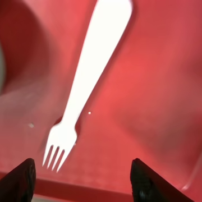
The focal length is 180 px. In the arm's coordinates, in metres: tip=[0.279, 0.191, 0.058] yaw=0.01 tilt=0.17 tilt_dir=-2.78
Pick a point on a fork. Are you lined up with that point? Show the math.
Fork: pixel (90, 73)
Where the gripper would land: (96, 106)
Error right in the picture ≈ -0.004 m
Error up in the picture ≈ 0.032 m
Picture right, in the arm's axes = (cos(yaw), sin(yaw)) = (cos(0.01), sin(0.01)) = (1.000, 0.010)
Picture up, in the arm's axes = (-sin(yaw), cos(yaw)) = (-0.010, 1.000)
Move = error right × picture right + error up × picture up = -0.004 × (1.000, 0.010) + 0.032 × (-0.010, 1.000) = (-0.004, 0.032) m
Goal = tip + move = (0.279, 0.191) + (-0.004, 0.032) = (0.275, 0.223) m
Length of the move = √((-0.004)² + 0.032²) = 0.032 m
Lined up (within 0.02 m)? 0.032 ≥ 0.02, so no
